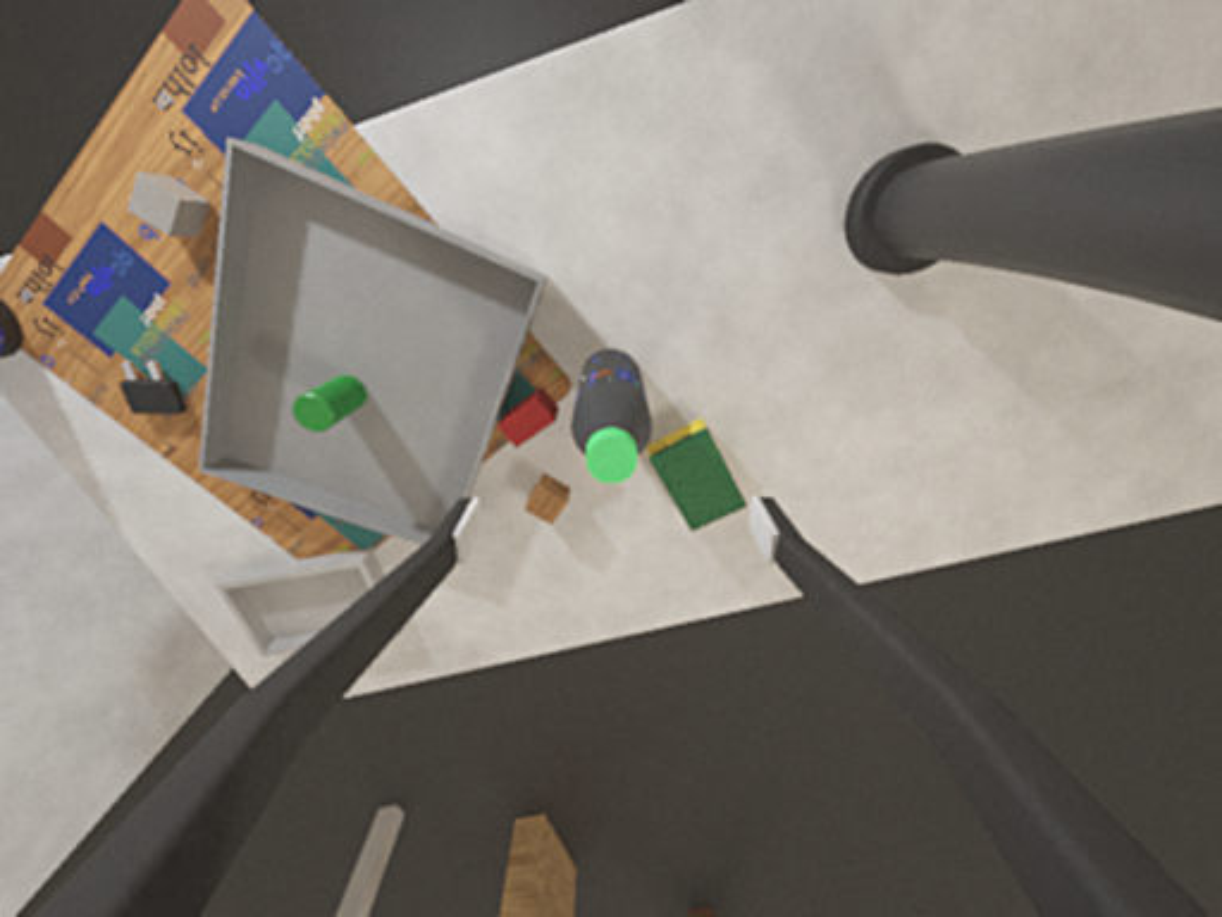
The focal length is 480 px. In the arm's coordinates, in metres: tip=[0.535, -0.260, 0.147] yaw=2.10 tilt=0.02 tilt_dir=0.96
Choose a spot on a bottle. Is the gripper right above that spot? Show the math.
Bottle: pixel (612, 416)
Where the gripper would land: (613, 395)
Error right in the picture ≈ -0.001 m
Error up in the picture ≈ -0.008 m
Picture right, in the arm's axes = (cos(yaw), sin(yaw)) = (cos(2.10), sin(2.10)) = (-0.505, 0.863)
Picture up, in the arm's axes = (-sin(yaw), cos(yaw)) = (-0.863, -0.505)
Move = error right · picture right + error up · picture up = -0.001 · (-0.505, 0.863) + (-0.008) · (-0.863, -0.505) = (0.007, 0.003) m
Goal = tip + move = (0.535, -0.260) + (0.007, 0.003) = (0.542, -0.257) m
Length of the move = √(0.007² + 0.003²) = 0.008 m
Lined up (within 0.02 m)? 0.008 < 0.02, so yes
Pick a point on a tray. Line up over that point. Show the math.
Tray: pixel (361, 321)
Where the gripper would land: (613, 395)
Error right in the picture ≈ -0.214 m
Error up in the picture ≈ 0.030 m
Picture right, in the arm's axes = (cos(yaw), sin(yaw)) = (cos(2.10), sin(2.10)) = (-0.505, 0.863)
Picture up, in the arm's axes = (-sin(yaw), cos(yaw)) = (-0.863, -0.505)
Move = error right · picture right + error up · picture up = -0.214 · (-0.505, 0.863) + 0.030 · (-0.863, -0.505) = (0.082, -0.200) m
Goal = tip + move = (0.535, -0.260) + (0.082, -0.200) = (0.617, -0.460) m
Length of the move = √(0.082² + (-0.200)²) = 0.216 m
Already lined up (within 0.02 m)? 0.216 ≥ 0.02, so no
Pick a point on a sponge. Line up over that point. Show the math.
Sponge: pixel (695, 476)
Where the gripper would land: (613, 395)
Error right in the picture ≈ 0.075 m
Error up in the picture ≈ -0.109 m
Picture right, in the arm's axes = (cos(yaw), sin(yaw)) = (cos(2.10), sin(2.10)) = (-0.505, 0.863)
Picture up, in the arm's axes = (-sin(yaw), cos(yaw)) = (-0.863, -0.505)
Move = error right · picture right + error up · picture up = 0.075 · (-0.505, 0.863) + (-0.109) · (-0.863, -0.505) = (0.056, 0.120) m
Goal = tip + move = (0.535, -0.260) + (0.056, 0.120) = (0.591, -0.140) m
Length of the move = √(0.056² + 0.120²) = 0.132 m
Already lined up (within 0.02 m)? 0.132 ≥ 0.02, so no
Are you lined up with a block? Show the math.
Block: pixel (528, 416)
Where the gripper would land: (613, 395)
Error right in the picture ≈ -0.072 m
Error up in the picture ≈ -0.046 m
Picture right, in the arm's axes = (cos(yaw), sin(yaw)) = (cos(2.10), sin(2.10)) = (-0.505, 0.863)
Picture up, in the arm's axes = (-sin(yaw), cos(yaw)) = (-0.863, -0.505)
Move = error right · picture right + error up · picture up = -0.072 · (-0.505, 0.863) + (-0.046) · (-0.863, -0.505) = (0.076, -0.039) m
Goal = tip + move = (0.535, -0.260) + (0.076, -0.039) = (0.611, -0.299) m
Length of the move = √(0.076² + (-0.039)²) = 0.085 m
Lined up (within 0.02 m)? 0.085 ≥ 0.02, so no
